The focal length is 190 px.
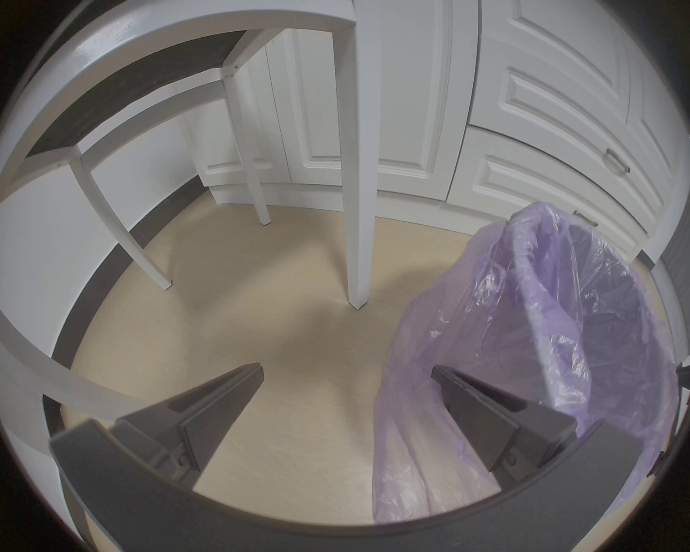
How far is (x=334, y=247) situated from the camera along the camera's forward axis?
0.432 m

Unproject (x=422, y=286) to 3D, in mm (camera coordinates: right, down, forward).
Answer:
(153, 18, 353)

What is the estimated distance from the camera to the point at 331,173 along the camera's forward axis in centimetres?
42.3

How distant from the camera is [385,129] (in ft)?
1.022

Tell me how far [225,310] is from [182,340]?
11.6 centimetres

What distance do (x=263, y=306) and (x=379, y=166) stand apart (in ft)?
1.278

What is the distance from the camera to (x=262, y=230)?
0.495 meters

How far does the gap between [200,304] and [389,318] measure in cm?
39.9

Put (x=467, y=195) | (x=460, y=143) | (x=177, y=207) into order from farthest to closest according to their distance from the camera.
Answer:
(x=177, y=207), (x=467, y=195), (x=460, y=143)

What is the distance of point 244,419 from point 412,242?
19.00 inches

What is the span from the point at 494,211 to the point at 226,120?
72.0 centimetres

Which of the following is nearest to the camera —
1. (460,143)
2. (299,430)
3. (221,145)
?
(299,430)

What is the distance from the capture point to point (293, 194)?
0.516 metres

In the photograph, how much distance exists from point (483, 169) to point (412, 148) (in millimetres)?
159

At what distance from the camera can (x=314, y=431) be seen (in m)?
0.210

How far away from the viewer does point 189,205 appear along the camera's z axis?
26.28 inches

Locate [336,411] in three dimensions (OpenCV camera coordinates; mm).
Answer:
(-11, 188, 227)

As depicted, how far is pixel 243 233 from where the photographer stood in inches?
19.34

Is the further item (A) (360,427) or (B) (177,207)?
(B) (177,207)

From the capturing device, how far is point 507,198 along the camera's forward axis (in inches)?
12.63

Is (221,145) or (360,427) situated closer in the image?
(360,427)

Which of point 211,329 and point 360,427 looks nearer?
point 360,427

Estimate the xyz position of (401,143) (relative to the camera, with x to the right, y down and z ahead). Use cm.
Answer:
(11.8, -27.4, 32.4)
